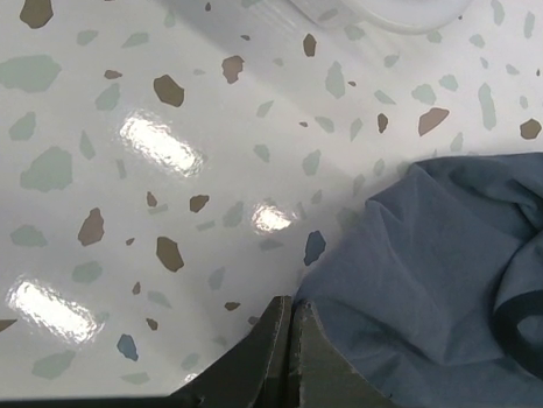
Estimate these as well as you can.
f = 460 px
how far behind pixel [26, 367], depth-wise, is the cloth near [463, 265]? No need to be exact.
=> about 4 cm
What's the camera's distance to pixel [472, 215]? No need to be exact.
=> about 28 cm
Does pixel [1, 285] appear closer to the camera than pixel [404, 2] in this picture?
=> no
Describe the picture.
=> A dark gripper reaches toward crumpled blue-grey fabric on a glossy speckled surface, with part of a white object at the top edge.
What's the depth of pixel [192, 91] in this frame? No need to be exact.
=> about 27 cm
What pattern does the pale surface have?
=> It has scattered irregular flecks in brown, muted green and dark blue, like terrazzo.
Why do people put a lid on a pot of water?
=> A lid traps heat, so the water boils sooner and uses less energy.
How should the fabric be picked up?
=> Pinch a raised fold between the gripper's jaws and lift it slowly so it doesn't slip.
